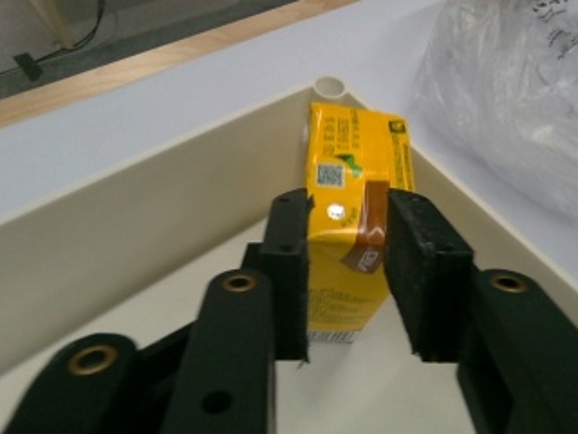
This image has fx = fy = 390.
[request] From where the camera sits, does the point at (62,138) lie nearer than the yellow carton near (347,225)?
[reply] No
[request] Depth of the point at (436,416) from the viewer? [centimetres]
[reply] About 19.5 cm
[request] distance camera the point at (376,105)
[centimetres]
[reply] About 32.2 cm
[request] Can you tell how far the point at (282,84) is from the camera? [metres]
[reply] About 0.327 m
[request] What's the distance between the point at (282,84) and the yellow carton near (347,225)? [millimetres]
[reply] About 245 mm
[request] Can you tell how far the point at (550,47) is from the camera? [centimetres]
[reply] About 35.9 cm
